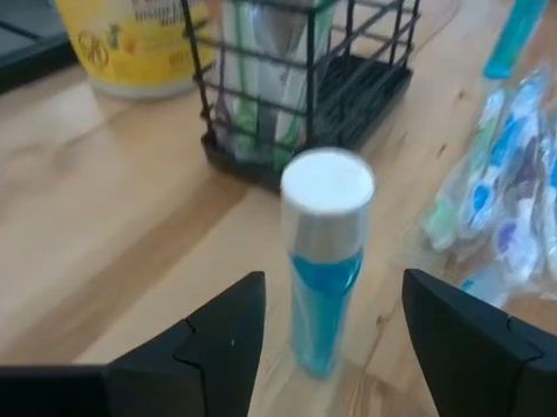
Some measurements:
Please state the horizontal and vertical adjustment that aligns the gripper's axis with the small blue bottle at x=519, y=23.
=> right: 15.1 cm / up: 9.3 cm
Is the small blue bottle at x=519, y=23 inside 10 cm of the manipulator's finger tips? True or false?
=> false
